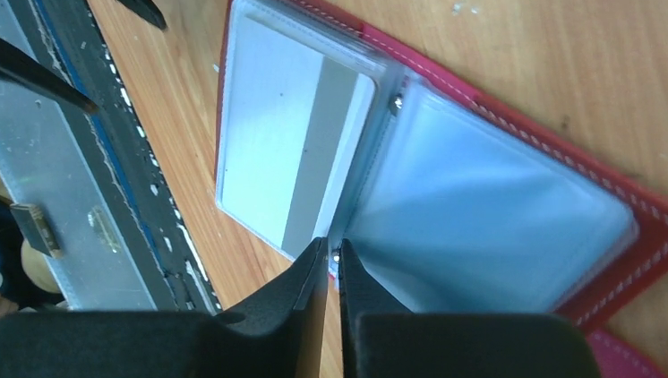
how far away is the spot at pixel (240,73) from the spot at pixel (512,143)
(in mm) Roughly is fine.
94 mm
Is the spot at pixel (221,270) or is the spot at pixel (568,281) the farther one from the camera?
the spot at pixel (221,270)
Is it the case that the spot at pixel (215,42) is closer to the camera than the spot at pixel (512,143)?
no
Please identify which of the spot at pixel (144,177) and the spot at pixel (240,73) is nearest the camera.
the spot at pixel (240,73)
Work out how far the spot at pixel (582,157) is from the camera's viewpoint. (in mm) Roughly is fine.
93 mm
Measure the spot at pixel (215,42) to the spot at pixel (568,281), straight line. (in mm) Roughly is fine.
163 mm
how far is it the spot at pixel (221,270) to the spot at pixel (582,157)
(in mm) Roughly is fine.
213 mm
